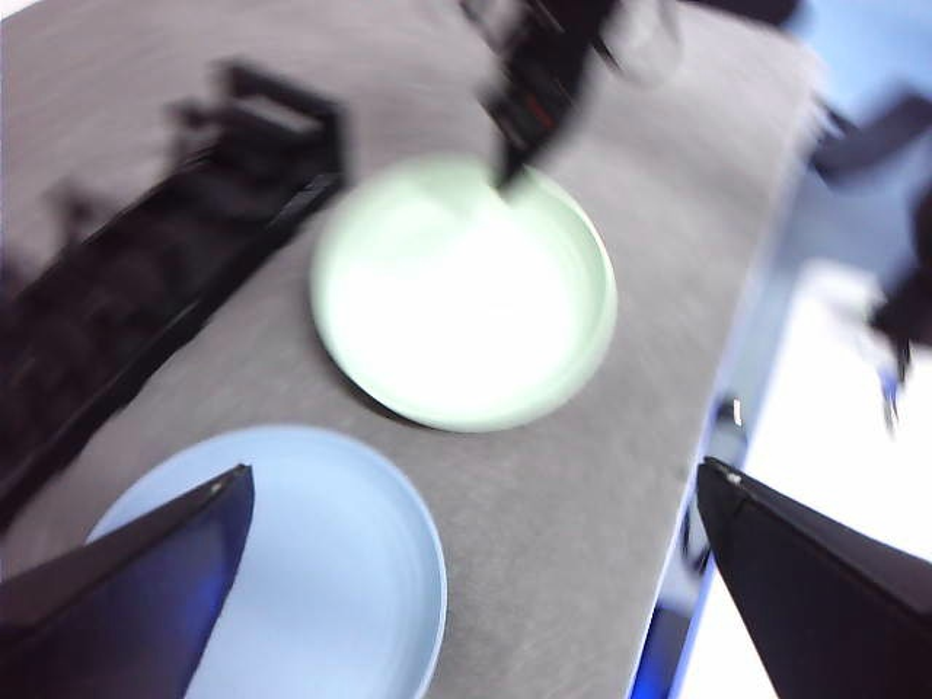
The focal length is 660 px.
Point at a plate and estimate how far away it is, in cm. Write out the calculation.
Position in the image: (463, 302)
Edge pixels: (311, 261), (611, 327)
Size in pixels = sqrt((611 - 311)^2 + (327 - 261)^2) = 307 px
Actual size ≈ 23.8 cm
Depth = focal length * actual size / size in pixels = 660 * 23.8 / 307 = 51.2 cm
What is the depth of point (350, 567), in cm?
37.8
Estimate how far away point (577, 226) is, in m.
0.52
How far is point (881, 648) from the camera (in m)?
0.08
